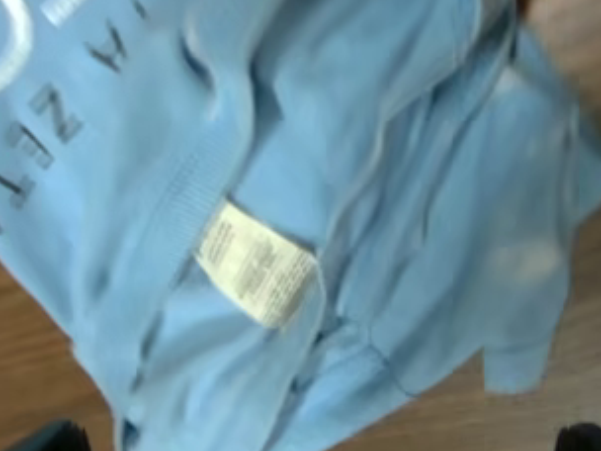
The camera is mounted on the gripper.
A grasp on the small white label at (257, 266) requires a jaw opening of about 2.3 cm.
